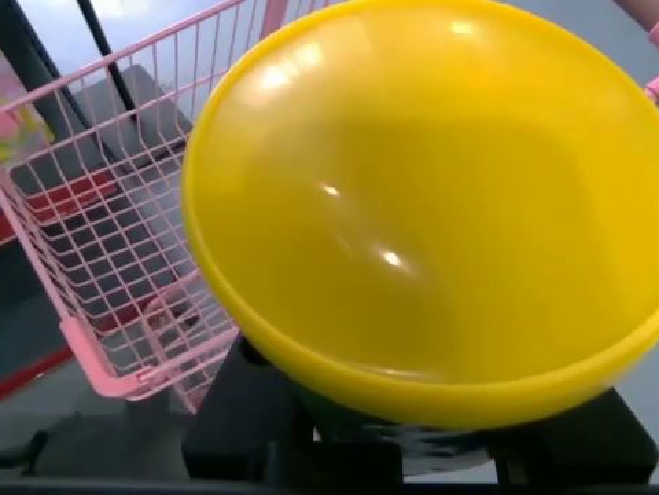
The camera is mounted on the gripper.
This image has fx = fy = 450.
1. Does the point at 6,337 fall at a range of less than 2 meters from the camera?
yep
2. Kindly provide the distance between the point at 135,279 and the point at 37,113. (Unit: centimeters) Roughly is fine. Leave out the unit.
44
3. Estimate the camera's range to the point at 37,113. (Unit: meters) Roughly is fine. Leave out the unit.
0.63
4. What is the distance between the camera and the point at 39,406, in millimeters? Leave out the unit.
973
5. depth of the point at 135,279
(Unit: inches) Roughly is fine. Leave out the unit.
39
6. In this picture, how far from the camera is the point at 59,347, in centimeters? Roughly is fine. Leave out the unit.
93
